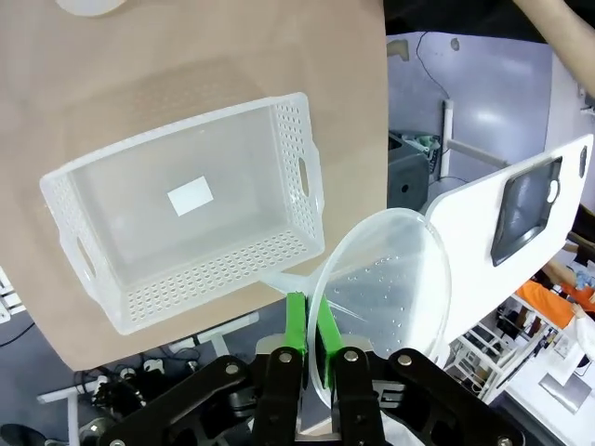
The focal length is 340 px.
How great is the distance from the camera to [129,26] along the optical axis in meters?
0.28

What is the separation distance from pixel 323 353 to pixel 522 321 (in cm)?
414.0

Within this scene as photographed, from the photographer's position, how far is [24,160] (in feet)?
0.93

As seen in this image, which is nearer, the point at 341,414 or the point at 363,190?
the point at 341,414

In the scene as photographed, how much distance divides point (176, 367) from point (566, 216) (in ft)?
6.62

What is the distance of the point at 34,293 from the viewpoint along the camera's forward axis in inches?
13.57

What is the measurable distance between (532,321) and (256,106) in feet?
13.36

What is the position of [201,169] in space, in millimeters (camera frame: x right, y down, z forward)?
(-124, -73, 398)

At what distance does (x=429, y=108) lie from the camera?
1.68 meters

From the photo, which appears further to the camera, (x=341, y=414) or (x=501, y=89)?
(x=501, y=89)

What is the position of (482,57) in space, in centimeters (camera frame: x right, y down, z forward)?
(115.3, -109.0, 172.0)

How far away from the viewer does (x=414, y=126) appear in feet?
5.52

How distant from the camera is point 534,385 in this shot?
3.46 m

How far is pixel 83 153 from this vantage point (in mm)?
318

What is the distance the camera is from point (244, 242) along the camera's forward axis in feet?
1.56

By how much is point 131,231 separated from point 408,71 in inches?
62.22

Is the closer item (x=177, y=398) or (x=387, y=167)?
(x=177, y=398)

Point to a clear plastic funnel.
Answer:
[390, 279]
